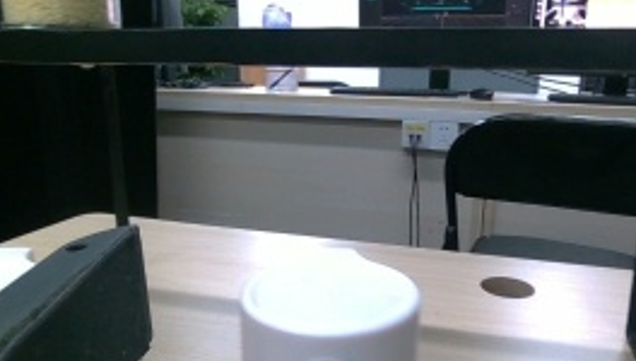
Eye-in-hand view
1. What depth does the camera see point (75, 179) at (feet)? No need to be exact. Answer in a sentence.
Point (75, 179) sits about 5 feet away.
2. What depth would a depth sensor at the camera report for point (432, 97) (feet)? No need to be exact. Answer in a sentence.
Point (432, 97) sits about 5 feet away.
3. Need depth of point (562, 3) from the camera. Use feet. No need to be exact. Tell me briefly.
Maybe 5 feet.
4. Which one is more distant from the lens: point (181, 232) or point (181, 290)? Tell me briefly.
Looks like point (181, 232).
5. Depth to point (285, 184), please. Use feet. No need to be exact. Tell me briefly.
6 feet, roughly.
